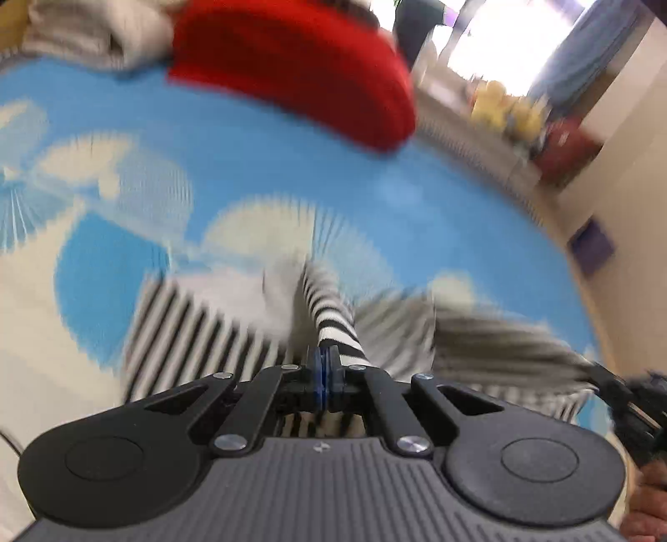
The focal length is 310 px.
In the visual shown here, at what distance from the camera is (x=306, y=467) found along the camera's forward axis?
52 mm

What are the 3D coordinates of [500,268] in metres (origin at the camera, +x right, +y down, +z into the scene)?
(0.378, -0.020, 0.603)

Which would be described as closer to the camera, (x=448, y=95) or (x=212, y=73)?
(x=212, y=73)

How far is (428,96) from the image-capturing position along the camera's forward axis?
0.93 m

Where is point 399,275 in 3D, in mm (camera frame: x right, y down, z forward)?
(101, -3, 434)

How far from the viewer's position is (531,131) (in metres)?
1.02

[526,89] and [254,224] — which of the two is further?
[526,89]

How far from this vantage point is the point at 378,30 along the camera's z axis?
1.639ft

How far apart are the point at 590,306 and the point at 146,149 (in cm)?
126.6

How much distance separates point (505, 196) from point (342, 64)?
799mm

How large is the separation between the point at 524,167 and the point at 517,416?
140.7 cm

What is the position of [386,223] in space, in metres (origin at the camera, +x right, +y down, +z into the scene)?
(0.096, -0.090, 0.499)

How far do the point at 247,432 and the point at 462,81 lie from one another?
158.4 centimetres

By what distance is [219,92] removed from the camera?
52.5 cm

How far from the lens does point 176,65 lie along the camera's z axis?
1.594 ft

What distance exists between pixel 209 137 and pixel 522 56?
1.98 m

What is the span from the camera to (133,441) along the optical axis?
5.1 centimetres

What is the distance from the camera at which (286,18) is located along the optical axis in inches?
15.85

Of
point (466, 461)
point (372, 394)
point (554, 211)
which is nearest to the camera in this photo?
point (466, 461)

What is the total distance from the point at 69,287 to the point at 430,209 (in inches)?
24.29

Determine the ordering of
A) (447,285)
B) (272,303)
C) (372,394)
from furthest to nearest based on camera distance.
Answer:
(447,285) → (272,303) → (372,394)

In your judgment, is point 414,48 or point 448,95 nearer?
point 414,48

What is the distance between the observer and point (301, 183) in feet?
1.51
